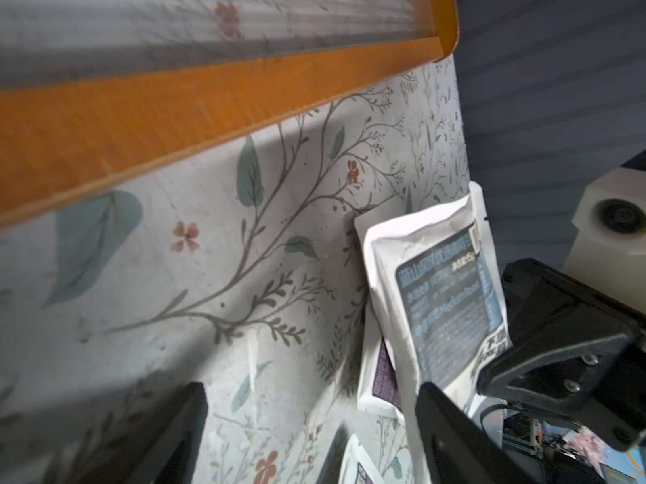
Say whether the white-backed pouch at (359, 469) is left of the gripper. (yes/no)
no
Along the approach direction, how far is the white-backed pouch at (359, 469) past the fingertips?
around 2.8 cm
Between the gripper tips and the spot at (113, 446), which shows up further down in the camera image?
the spot at (113, 446)
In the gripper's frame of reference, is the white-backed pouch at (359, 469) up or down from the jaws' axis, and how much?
down 10.6 cm
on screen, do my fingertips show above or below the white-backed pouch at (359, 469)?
above
